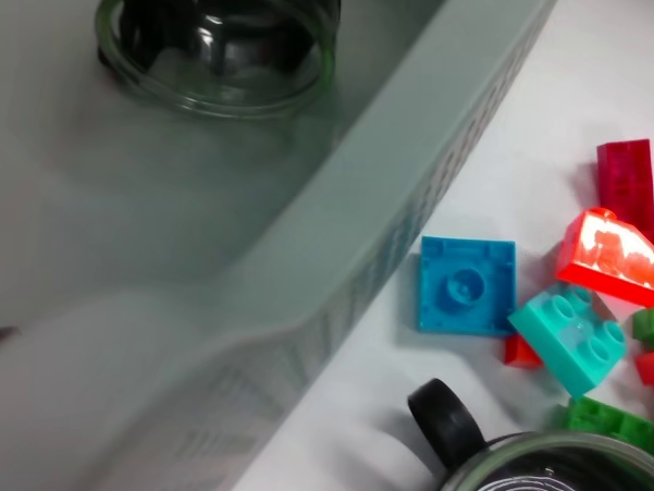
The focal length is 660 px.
From the look of it, the spot at (133, 220) is 24cm from the camera.
The z-distance from the camera to the spot at (319, 397) is 22cm.
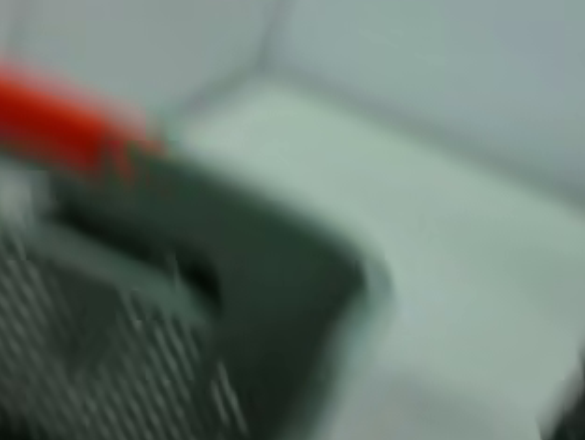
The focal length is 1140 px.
From the look of it, the spot at (245, 236) is 42cm from the camera.
The z-distance from the camera to the spot at (451, 341) is 70cm.
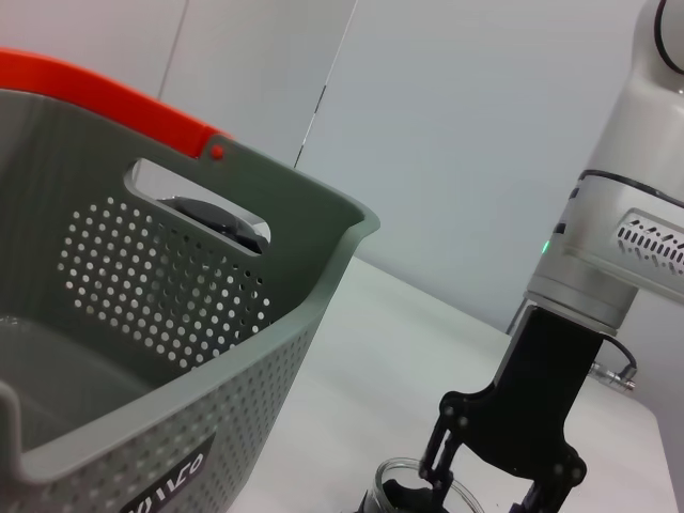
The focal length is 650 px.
From the look of it, the spot at (281, 148) is 88cm from the camera.
The z-distance from the camera to the spot at (294, 347) is 33cm.
